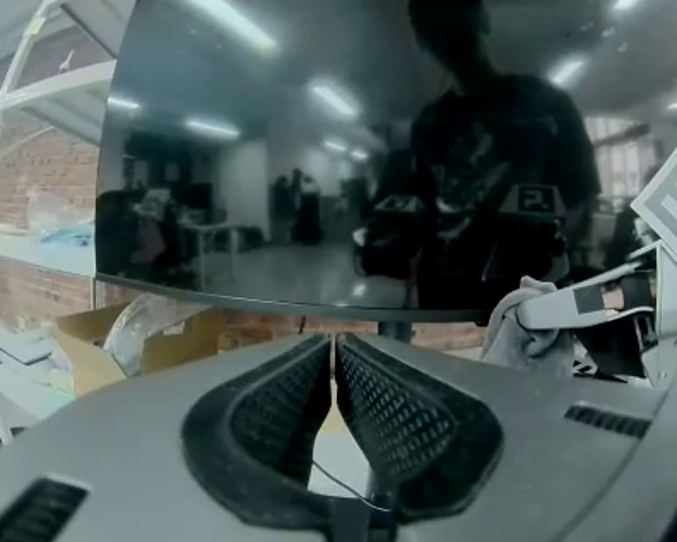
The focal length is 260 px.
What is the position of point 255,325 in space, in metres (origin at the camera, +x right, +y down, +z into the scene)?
(-0.385, 0.266, 1.205)

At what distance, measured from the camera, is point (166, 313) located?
0.56 metres

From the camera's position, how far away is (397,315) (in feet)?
0.86

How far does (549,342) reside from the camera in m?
0.18

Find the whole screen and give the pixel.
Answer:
(419, 100)

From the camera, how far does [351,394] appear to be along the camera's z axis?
0.10 metres

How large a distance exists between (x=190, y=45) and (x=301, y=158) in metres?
0.27

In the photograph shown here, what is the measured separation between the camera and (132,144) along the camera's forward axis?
294 mm

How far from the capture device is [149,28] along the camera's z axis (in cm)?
24.8

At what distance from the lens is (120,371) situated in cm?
45.7

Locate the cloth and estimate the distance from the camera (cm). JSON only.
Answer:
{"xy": [513, 341], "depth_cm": 19.7}

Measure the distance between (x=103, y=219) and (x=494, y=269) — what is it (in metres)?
0.55

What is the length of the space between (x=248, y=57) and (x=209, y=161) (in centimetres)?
14.6

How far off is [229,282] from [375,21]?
0.36 m

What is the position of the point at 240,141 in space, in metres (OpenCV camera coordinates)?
(-0.117, -0.149, 0.263)

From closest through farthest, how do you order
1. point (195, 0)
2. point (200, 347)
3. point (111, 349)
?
point (195, 0), point (111, 349), point (200, 347)

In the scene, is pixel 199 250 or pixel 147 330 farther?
pixel 147 330

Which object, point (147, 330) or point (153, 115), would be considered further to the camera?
point (147, 330)

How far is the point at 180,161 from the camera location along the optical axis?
0.28m
